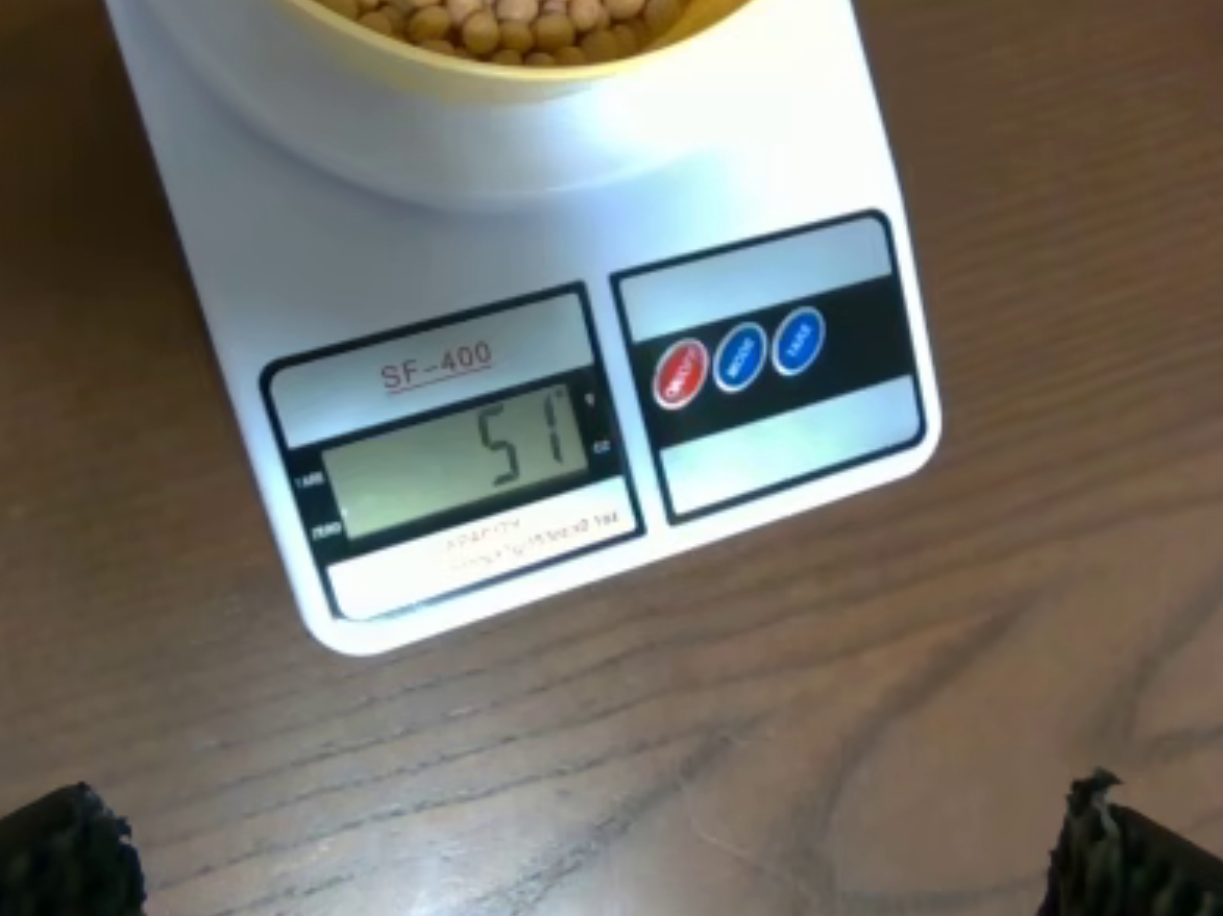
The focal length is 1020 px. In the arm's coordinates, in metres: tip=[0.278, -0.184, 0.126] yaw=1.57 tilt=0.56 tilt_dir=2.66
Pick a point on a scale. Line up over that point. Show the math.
Scale: at (567, 314)
Where the gripper would land: (426, 675)
Offset right in the image ~ 0.024 m
Offset up in the image ~ 0.076 m
Image right, in the arm's axes = (cos(yaw), sin(yaw)) = (cos(1.57), sin(1.57)) = (0.001, 1.000)
Image up, in the arm's axes = (-sin(yaw), cos(yaw)) = (-1.000, 0.001)
Move = offset right * image right + offset up * image up = 0.024 * (0.001, 1.000) + 0.076 * (-1.000, 0.001) = (-0.076, 0.024) m
New position = tip + move = (0.278, -0.184) + (-0.076, 0.024) = (0.202, -0.160) m
Distance to move = sqrt((-0.076)**2 + 0.024**2) = 0.080 m
Lined up already (within 0.02 m)? 0.080 >= 0.02, so no
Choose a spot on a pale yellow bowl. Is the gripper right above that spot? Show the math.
Pale yellow bowl: at (511, 79)
Where the gripper would land: (426, 675)
Offset right in the image ~ 0.000 m
Offset up in the image ~ 0.095 m
Image right, in the arm's axes = (cos(yaw), sin(yaw)) = (cos(1.57), sin(1.57)) = (0.001, 1.000)
Image up, in the arm's axes = (-sin(yaw), cos(yaw)) = (-1.000, 0.001)
Move = offset right * image right + offset up * image up = 0.000 * (0.001, 1.000) + 0.095 * (-1.000, 0.001) = (-0.095, 0.000) m
New position = tip + move = (0.278, -0.184) + (-0.095, 0.000) = (0.183, -0.184) m
Distance to move = sqrt((-0.095)**2 + 0.000**2) = 0.095 m
Lined up (within 0.02 m)? 0.095 >= 0.02, so no
